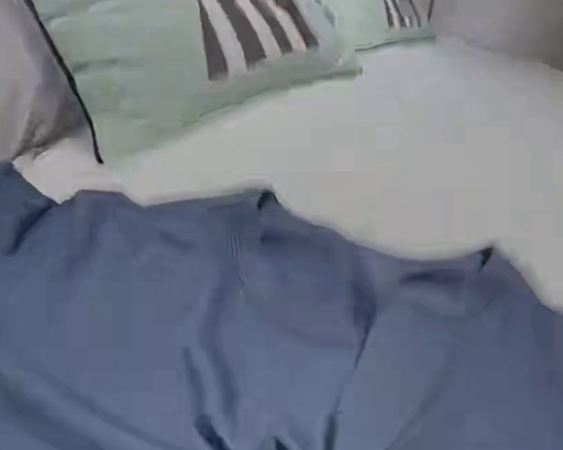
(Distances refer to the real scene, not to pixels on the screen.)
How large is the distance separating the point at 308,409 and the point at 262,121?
340 mm

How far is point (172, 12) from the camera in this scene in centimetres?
38.5

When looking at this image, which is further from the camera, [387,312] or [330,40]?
[330,40]

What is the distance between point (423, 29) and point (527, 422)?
99.0cm

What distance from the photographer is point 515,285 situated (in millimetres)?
211

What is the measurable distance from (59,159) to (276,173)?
0.239 metres

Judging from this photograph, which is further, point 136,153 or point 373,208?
point 136,153

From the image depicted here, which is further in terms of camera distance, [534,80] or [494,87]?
[534,80]

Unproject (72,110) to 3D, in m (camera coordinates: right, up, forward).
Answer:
(-0.246, 0.147, 0.424)

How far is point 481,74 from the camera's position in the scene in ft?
2.291

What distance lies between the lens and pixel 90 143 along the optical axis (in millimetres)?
405

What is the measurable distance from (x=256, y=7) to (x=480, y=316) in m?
0.426

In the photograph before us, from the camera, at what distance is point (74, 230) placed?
0.825ft

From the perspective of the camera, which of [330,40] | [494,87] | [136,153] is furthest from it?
[494,87]

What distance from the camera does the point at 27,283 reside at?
0.212m

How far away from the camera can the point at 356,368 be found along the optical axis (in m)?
0.164

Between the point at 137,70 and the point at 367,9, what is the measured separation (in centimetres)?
56.5

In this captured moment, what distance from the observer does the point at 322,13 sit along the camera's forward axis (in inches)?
20.73

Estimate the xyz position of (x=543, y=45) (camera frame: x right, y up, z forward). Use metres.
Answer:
(1.574, 1.271, 2.023)

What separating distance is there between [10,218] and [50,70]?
21.1cm

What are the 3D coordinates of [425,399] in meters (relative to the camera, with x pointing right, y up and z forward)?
(0.063, -0.076, 0.153)

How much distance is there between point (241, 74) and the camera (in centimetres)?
42.4

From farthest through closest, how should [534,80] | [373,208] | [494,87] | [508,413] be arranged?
1. [534,80]
2. [494,87]
3. [373,208]
4. [508,413]
